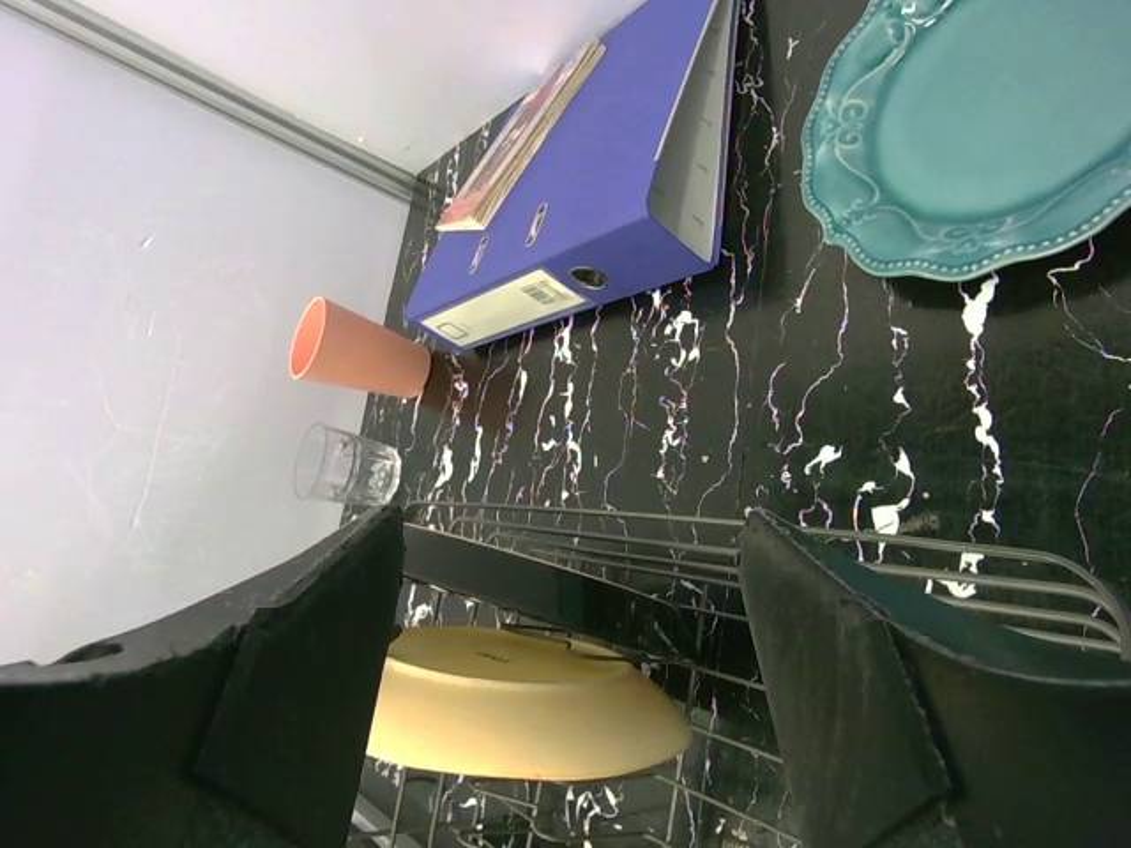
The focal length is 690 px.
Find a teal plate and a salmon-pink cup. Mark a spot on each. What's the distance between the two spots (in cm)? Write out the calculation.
Teal plate: pixel (967, 140), depth ≈ 33.6 cm
Salmon-pink cup: pixel (343, 348), depth ≈ 68.4 cm
Difference in the image plane ≈ 42.5 cm
Depth difference = 68.4 - 33.6 = 34.8 cm
Total distance = √(difference in the image plane² + depth difference²) = √(42.5² + 34.8²) = 54.9 cm
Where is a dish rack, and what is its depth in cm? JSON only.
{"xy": [720, 795], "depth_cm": 36.3}
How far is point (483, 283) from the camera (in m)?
0.55
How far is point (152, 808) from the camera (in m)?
0.06
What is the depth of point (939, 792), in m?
0.07
